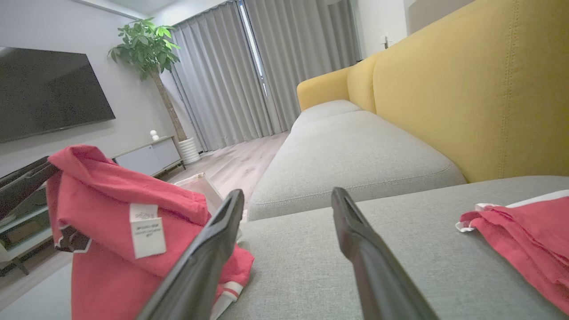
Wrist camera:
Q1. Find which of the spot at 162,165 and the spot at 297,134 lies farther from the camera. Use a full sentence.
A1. Of the pair the spot at 162,165 and the spot at 297,134, the one farther out is the spot at 162,165.

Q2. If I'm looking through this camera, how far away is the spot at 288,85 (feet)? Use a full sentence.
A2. The spot at 288,85 appears at a camera distance of 11.0 feet.

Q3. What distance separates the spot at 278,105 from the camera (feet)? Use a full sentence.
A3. The spot at 278,105 has a depth from the camera of 11.5 feet.

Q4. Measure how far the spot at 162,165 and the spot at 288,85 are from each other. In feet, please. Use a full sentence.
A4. distance from the spot at 162,165 to the spot at 288,85 is roughly 6.9 feet

